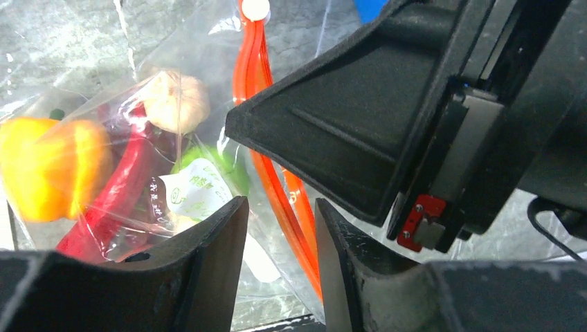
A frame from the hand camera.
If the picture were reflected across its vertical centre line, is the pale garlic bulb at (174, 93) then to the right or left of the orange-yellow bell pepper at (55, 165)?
Left.
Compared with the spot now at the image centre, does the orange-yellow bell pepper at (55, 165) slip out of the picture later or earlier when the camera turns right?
Earlier.
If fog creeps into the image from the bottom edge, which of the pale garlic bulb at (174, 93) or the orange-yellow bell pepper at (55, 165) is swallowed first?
The orange-yellow bell pepper.
